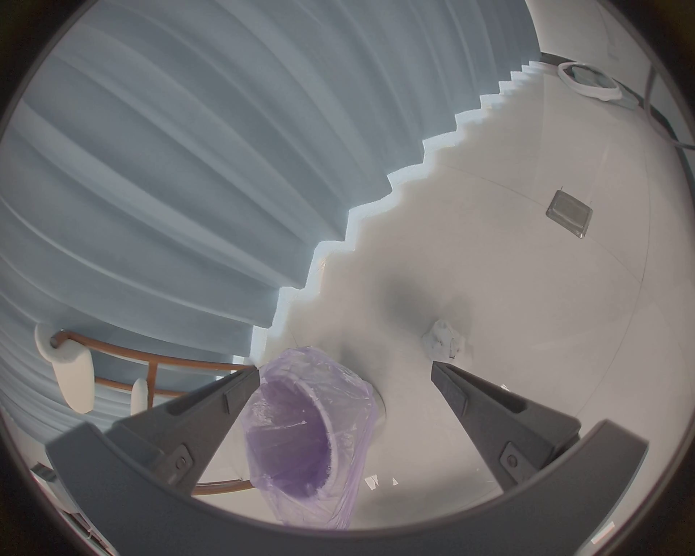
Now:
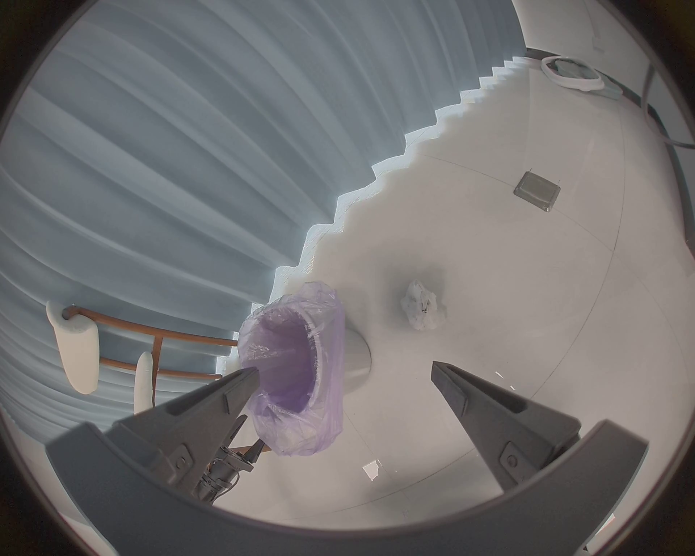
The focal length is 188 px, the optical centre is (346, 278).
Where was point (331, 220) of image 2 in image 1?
[342, 238]
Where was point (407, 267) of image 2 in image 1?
[429, 297]
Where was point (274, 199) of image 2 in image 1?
[277, 214]
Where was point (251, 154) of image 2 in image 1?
[249, 162]
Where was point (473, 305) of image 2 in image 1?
[504, 345]
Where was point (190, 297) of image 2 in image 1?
[185, 321]
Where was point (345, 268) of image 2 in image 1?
[358, 293]
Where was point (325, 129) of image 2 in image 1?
[337, 133]
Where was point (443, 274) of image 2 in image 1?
[472, 308]
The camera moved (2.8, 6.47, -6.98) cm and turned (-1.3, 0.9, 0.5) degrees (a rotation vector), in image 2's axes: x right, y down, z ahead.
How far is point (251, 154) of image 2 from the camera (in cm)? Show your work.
Match in image 1: (249, 162)
Lens distortion: too large to triangulate
Estimated depth ≈ 41.5 cm
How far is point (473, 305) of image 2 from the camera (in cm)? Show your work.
Match in image 1: (504, 345)
Lens distortion: too large to triangulate
Estimated depth ≈ 37.8 cm
